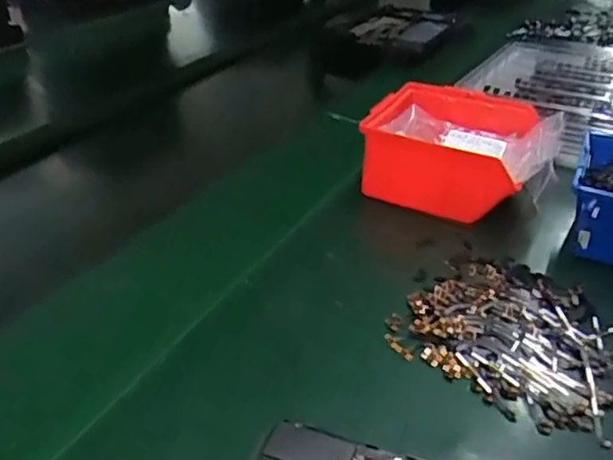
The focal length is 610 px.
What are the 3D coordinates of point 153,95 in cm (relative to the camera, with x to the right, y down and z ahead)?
(-29.1, -25.5, 115.9)

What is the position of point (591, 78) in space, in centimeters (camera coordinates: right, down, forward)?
(28.1, -15.0, 60.3)

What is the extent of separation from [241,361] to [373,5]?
0.98 meters

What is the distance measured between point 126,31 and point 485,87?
0.71m

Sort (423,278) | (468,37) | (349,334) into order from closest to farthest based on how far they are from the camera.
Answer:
1. (349,334)
2. (423,278)
3. (468,37)

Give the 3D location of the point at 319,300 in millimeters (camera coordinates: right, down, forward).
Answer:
(9, 48, 413)

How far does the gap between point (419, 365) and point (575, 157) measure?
0.29 m

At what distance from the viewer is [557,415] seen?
1.067 feet

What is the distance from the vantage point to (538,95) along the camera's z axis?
0.58 m

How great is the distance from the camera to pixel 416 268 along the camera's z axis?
439mm

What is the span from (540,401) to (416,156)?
0.681 feet

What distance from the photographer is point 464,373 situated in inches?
13.79

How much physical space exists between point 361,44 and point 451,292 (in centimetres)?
49.4

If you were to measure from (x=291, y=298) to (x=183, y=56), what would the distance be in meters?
0.87

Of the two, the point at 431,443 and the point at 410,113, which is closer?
the point at 431,443

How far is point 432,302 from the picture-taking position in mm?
400

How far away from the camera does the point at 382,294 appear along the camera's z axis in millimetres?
418

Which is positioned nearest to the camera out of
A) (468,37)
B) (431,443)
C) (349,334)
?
(431,443)

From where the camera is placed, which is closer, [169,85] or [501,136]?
[501,136]

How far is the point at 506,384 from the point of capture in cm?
34.1

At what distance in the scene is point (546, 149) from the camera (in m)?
0.45

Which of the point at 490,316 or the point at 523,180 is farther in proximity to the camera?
the point at 523,180

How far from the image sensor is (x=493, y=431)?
0.32 metres
